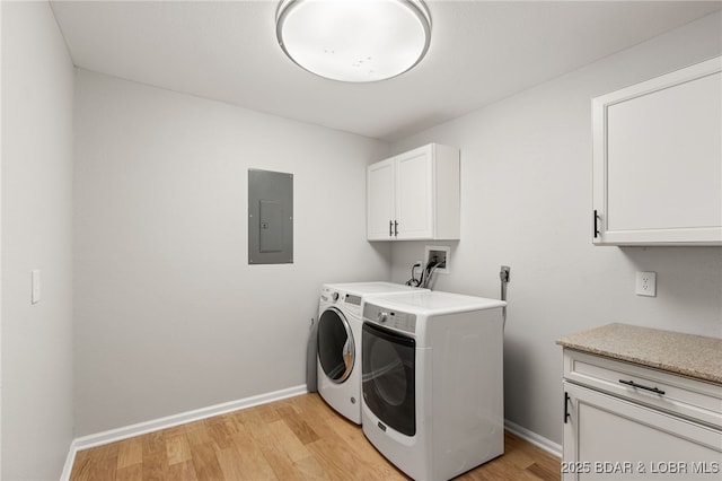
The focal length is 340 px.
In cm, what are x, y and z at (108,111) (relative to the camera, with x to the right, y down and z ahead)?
(-157, -81, 213)

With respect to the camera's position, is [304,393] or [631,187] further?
[304,393]

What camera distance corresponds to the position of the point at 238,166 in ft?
8.50

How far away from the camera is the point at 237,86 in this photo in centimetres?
225

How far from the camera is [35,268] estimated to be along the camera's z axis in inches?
51.3

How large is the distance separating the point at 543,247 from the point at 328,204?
173 centimetres

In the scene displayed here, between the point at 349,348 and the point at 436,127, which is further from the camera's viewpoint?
the point at 436,127

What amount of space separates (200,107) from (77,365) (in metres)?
1.82

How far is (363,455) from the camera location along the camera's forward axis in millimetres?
2021

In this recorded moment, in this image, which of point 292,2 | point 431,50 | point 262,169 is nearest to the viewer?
point 292,2

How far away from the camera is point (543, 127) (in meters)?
2.15

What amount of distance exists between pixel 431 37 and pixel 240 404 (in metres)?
2.72

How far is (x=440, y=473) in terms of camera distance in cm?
176

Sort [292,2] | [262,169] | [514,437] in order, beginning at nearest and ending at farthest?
[292,2] < [514,437] < [262,169]

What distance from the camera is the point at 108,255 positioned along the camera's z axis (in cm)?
213

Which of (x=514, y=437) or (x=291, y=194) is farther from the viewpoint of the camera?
(x=291, y=194)

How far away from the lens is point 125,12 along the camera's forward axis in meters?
1.56

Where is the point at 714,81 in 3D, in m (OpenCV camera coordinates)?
(1.33, -0.60, 1.28)

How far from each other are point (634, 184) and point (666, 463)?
107 cm

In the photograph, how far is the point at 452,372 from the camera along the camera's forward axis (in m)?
1.80

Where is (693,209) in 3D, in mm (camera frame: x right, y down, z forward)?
(1300, -121, 1336)

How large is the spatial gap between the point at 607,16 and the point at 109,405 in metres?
3.42

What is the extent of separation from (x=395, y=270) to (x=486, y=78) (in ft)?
6.16
